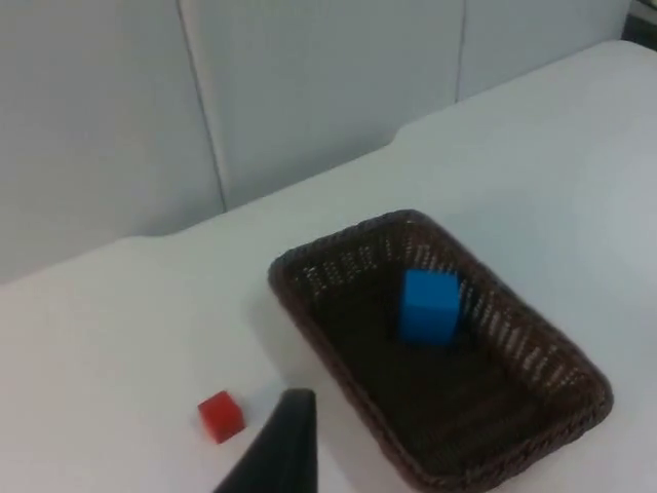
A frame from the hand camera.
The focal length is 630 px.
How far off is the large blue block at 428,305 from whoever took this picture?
58.2 centimetres.
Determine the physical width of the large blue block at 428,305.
5.5 centimetres.
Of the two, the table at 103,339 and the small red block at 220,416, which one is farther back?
The table.
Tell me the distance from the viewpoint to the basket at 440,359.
60.3 centimetres.
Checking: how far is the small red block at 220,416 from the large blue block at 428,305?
21.1 centimetres.
